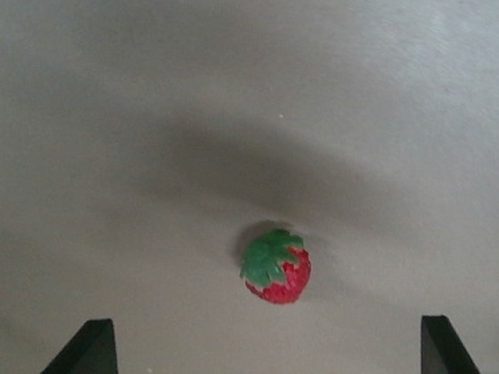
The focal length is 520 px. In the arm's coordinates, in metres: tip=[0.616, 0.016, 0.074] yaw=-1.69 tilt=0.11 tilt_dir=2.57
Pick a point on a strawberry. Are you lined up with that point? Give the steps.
Strawberry: at (275, 266)
Going straight down, the gripper lands at: (285, 243)
Error right in the picture ≈ -0.003 m
Error up in the picture ≈ -0.007 m
Picture right, in the arm's axes = (cos(yaw), sin(yaw)) = (cos(-1.69), sin(-1.69)) = (-0.119, -0.993)
Picture up, in the arm's axes = (-sin(yaw), cos(yaw)) = (0.993, -0.119)
Move = error right × picture right + error up × picture up = -0.003 × (-0.119, -0.993) + (-0.007) × (0.993, -0.119) = (-0.007, 0.004) m
Goal = tip + move = (0.616, 0.016) + (-0.007, 0.004) = (0.609, 0.020) m
Length of the move = √((-0.007)² + 0.004²) = 0.008 m
Lined up (within 0.02 m)? 0.008 < 0.02, so yes
